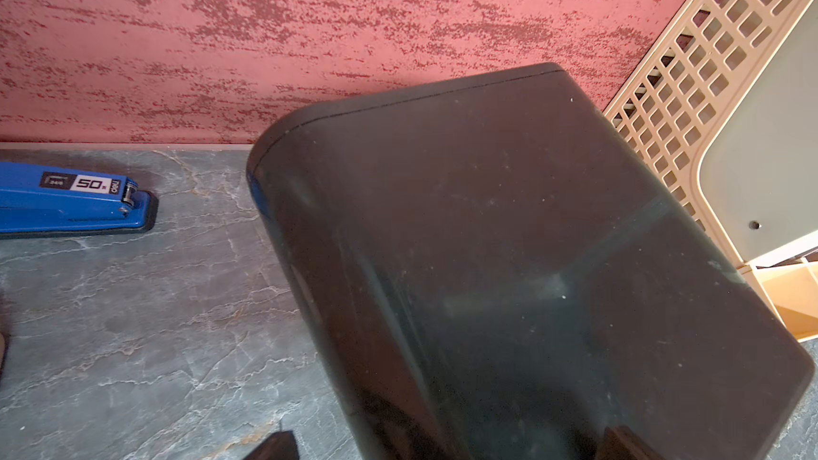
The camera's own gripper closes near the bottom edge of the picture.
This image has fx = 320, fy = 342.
Estimate the vertical offset, in the gripper's own frame, from the end-effector axis to the blue stapler. In centimeters, please.
1.9 centimetres up.
How far does the camera sit from the blue stapler (centimeters)?
Around 23.5 centimetres.
How far is the blue stapler displaced sideways from the gripper fingers (centimeters)?
27.2 centimetres left.
